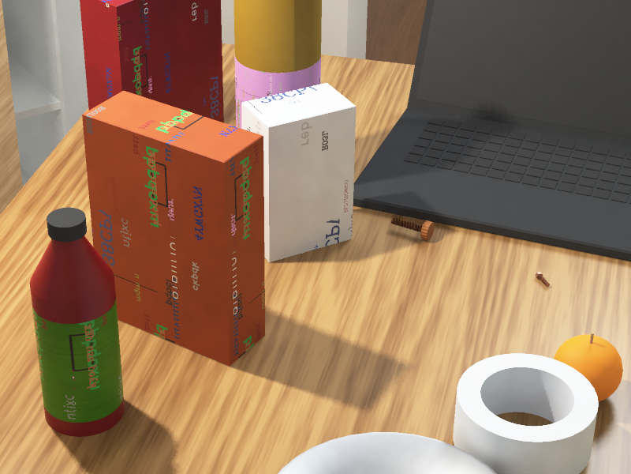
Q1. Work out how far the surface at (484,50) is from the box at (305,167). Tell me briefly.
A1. Straight line: 0.37 metres.

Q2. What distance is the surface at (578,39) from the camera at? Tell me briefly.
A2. Around 1.60 metres.

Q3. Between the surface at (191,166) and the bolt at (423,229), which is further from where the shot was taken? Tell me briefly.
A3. The bolt at (423,229), by depth.

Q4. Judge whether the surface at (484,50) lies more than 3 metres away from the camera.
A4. nope

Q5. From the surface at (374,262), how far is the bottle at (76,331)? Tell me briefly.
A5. They're about 0.38 metres apart.

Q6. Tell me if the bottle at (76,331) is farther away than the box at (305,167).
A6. nope

